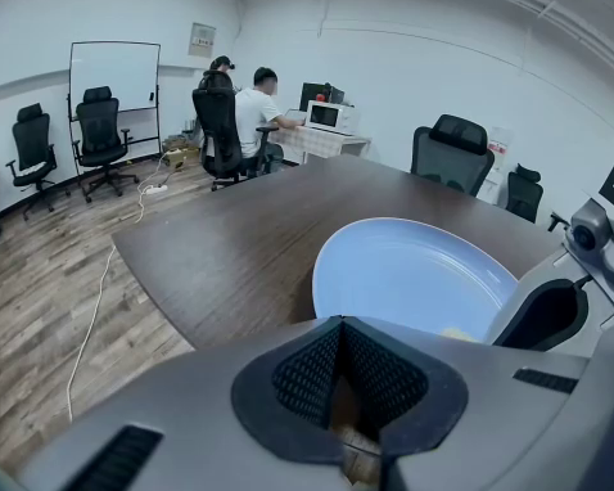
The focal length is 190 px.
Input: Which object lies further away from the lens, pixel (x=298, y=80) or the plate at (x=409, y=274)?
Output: pixel (x=298, y=80)
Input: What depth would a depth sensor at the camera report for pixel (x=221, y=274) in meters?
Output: 0.190
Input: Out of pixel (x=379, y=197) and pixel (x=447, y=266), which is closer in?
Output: pixel (x=447, y=266)
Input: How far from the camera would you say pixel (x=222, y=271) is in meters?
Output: 0.193
